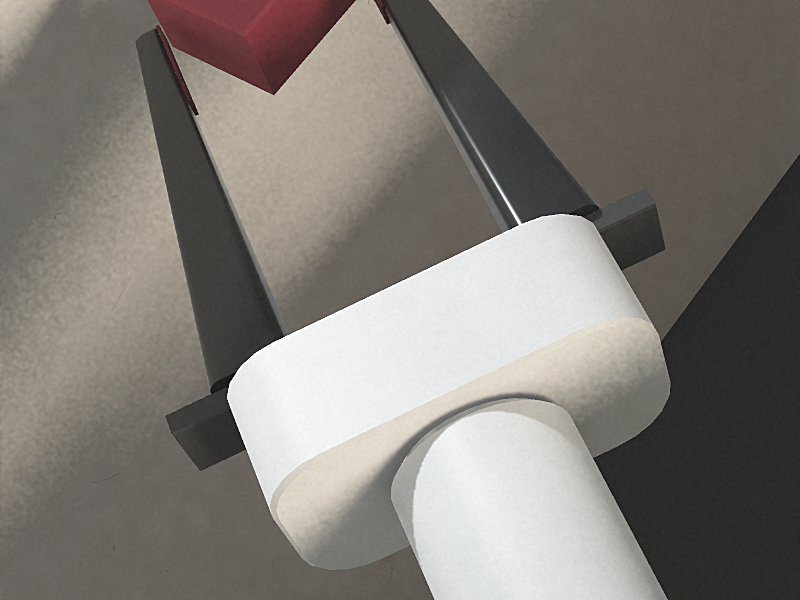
<question>distance from camera to the point at (x=617, y=393)?
A. 15 in
B. 10 in</question>
<answer>A</answer>
<question>distance from camera to the point at (x=783, y=443)?
A. 29 in
B. 124 in
C. 60 in
D. 14 in</question>
<answer>C</answer>
<question>distance from camera to the point at (x=460, y=6)?
A. 51 in
B. 30 in
C. 18 in</question>
<answer>B</answer>
<question>distance from camera to the point at (x=674, y=289)?
A. 19 in
B. 59 in
C. 34 in</question>
<answer>B</answer>
<question>distance from camera to the point at (x=247, y=333)?
A. 33 in
B. 16 in</question>
<answer>B</answer>
<question>distance from camera to the point at (x=268, y=478)?
A. 8 in
B. 27 in
C. 4 in
D. 15 in</question>
<answer>D</answer>
